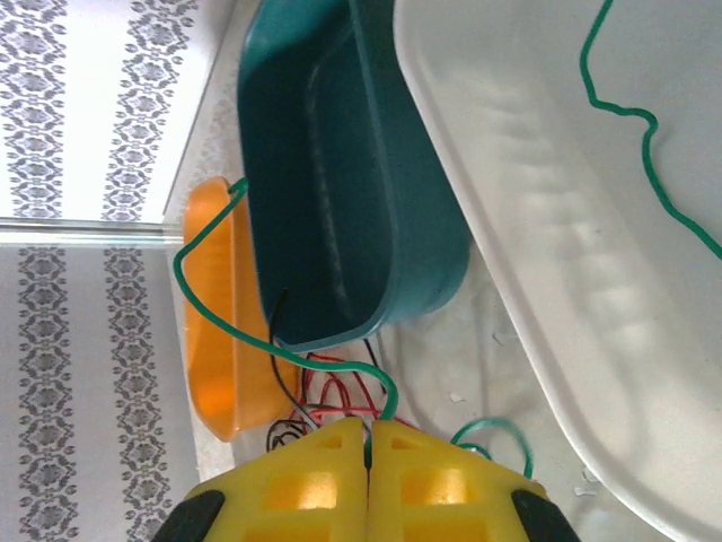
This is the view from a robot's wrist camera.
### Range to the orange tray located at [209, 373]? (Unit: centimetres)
Maybe 50.6cm.

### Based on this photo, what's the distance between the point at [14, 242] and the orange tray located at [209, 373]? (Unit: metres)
It's about 0.551m.

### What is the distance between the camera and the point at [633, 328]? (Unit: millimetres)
The depth is 167mm.

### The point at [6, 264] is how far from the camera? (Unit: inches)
Estimated at 30.2in.

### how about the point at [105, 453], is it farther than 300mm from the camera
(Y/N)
Y

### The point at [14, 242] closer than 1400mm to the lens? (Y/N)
Y

